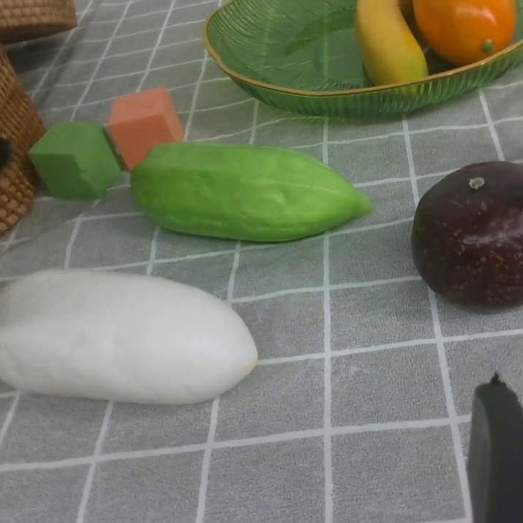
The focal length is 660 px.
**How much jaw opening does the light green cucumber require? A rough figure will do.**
approximately 0.05 m

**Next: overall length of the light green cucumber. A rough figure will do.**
approximately 0.13 m

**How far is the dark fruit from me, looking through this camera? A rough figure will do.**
approximately 0.25 m

